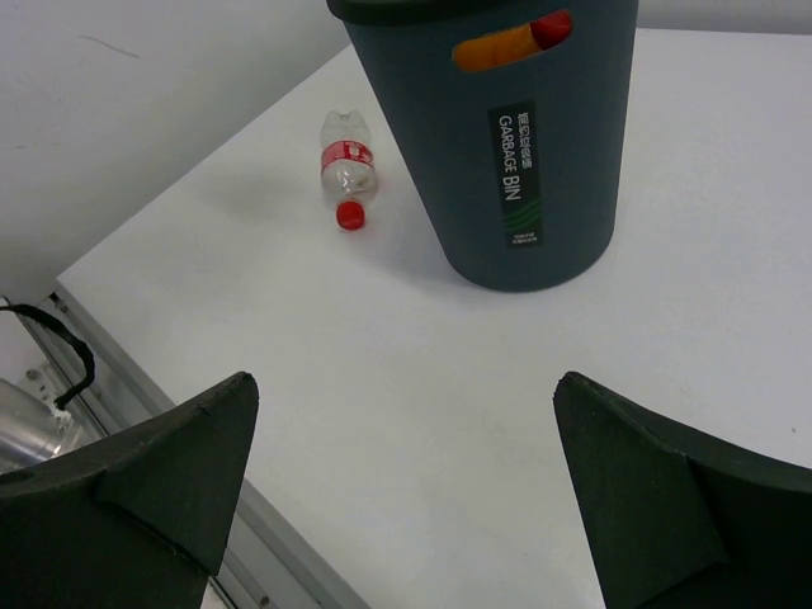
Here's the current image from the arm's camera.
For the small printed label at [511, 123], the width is 2.6 cm.
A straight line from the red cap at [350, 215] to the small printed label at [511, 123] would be 24.8 cm long.
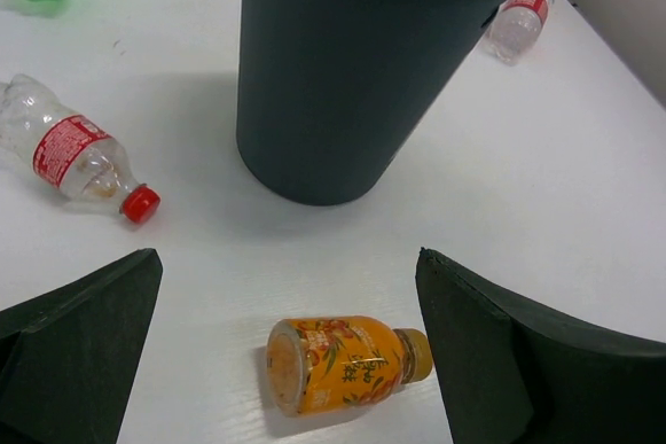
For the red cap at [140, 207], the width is 2.9 cm.
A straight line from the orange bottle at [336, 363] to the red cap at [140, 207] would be 19.6 cm long.
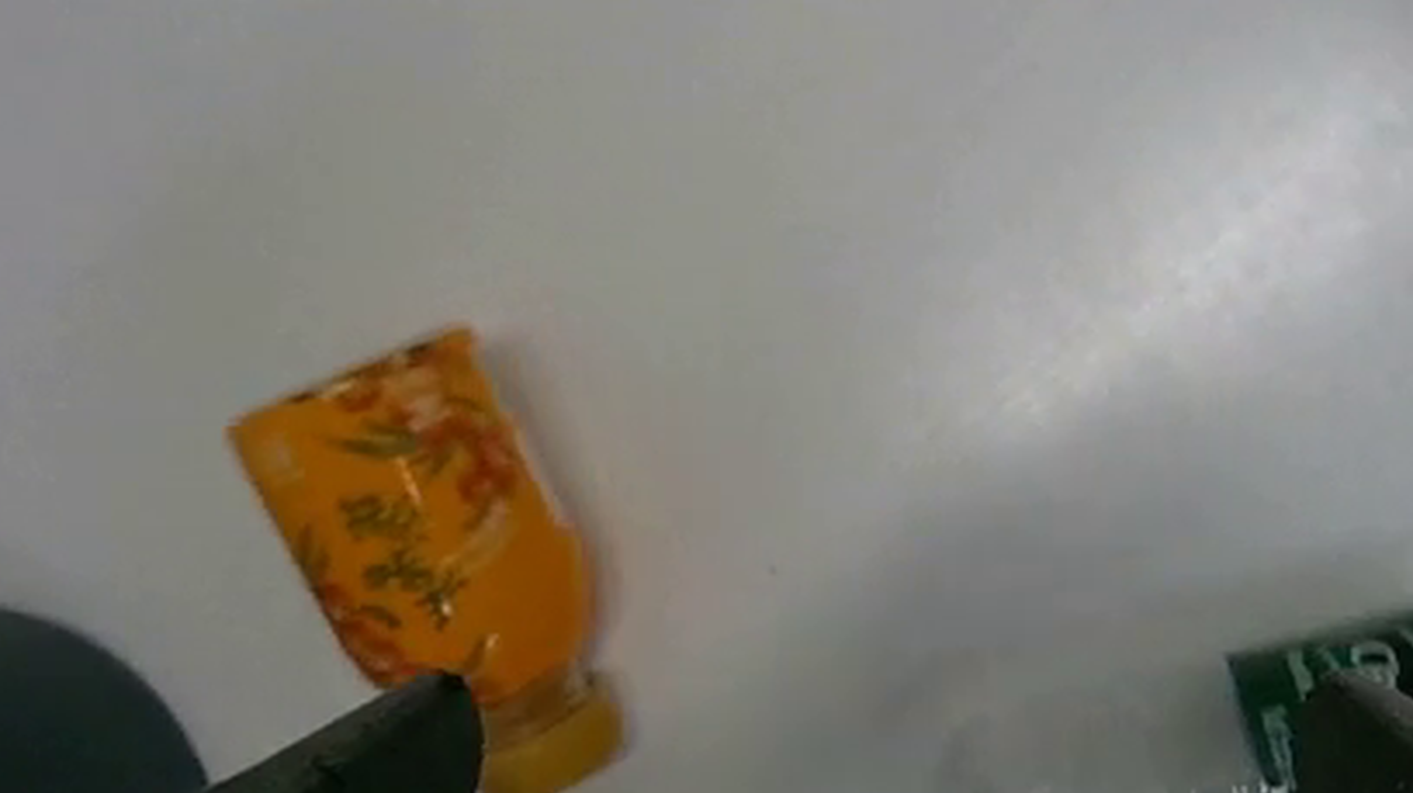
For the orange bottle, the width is 5.9 cm.
